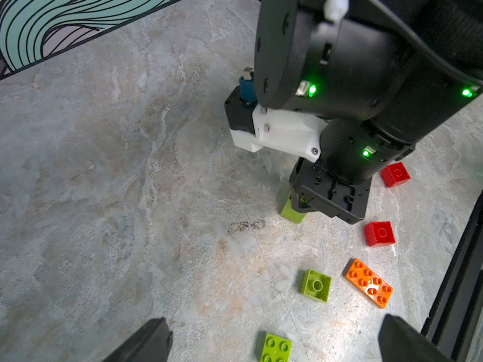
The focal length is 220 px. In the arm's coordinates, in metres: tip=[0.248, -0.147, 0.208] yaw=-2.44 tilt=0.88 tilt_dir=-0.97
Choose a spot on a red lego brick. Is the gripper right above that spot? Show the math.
Red lego brick: at (379, 235)
Spot straight below the gripper: (253, 310)
Gap right in the picture ≈ 0.182 m
Gap up in the picture ≈ 0.093 m
Picture right, in the arm's axes = (cos(yaw), sin(yaw)) = (cos(-2.44), sin(-2.44)) = (-0.764, -0.645)
Picture up, in the arm's axes = (-sin(yaw), cos(yaw)) = (0.645, -0.764)
Move = gap right × picture right + gap up × picture up = 0.182 × (-0.764, -0.645) + 0.093 × (0.645, -0.764) = (-0.079, -0.188) m
Goal = tip + move = (0.248, -0.147) + (-0.079, -0.188) = (0.169, -0.335) m
Distance to move = √((-0.079)² + (-0.188)²) = 0.204 m
Lined up (within 0.02 m)? 0.204 ≥ 0.02, so no
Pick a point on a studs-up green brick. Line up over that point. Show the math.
Studs-up green brick: at (276, 352)
Spot straight below the gripper: (253, 310)
Gap right in the picture ≈ 0.029 m
Gap up in the picture ≈ -0.044 m
Picture right, in the arm's axes = (cos(yaw), sin(yaw)) = (cos(-2.44), sin(-2.44)) = (-0.764, -0.645)
Picture up, in the arm's axes = (-sin(yaw), cos(yaw)) = (0.645, -0.764)
Move = gap right × picture right + gap up × picture up = 0.029 × (-0.764, -0.645) + (-0.044) × (0.645, -0.764) = (-0.051, 0.015) m
Goal = tip + move = (0.248, -0.147) + (-0.051, 0.015) = (0.197, -0.132) m
Distance to move = √((-0.051)² + 0.015²) = 0.053 m
Lined up to begin with (within 0.02 m)? 0.053 ≥ 0.02, so no
